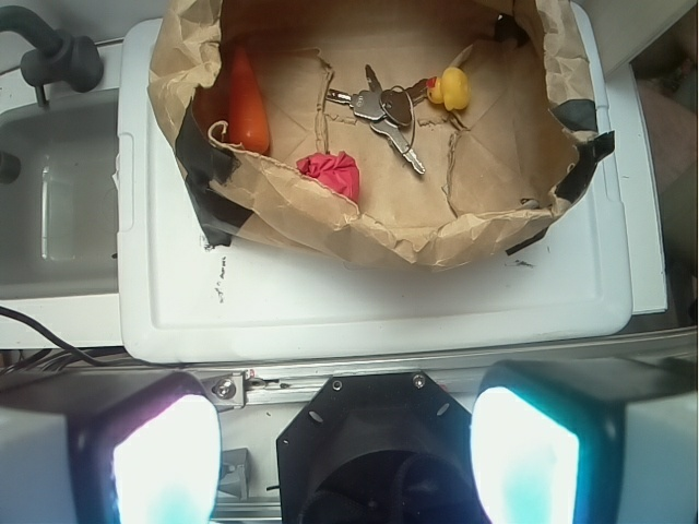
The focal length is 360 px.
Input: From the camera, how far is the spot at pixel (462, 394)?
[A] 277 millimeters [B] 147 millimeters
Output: [A] 277 millimeters
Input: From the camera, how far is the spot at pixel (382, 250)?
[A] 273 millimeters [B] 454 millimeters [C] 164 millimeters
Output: [C] 164 millimeters
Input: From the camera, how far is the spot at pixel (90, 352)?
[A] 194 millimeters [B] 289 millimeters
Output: [B] 289 millimeters
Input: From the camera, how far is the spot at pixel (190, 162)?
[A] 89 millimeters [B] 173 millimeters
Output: [B] 173 millimeters
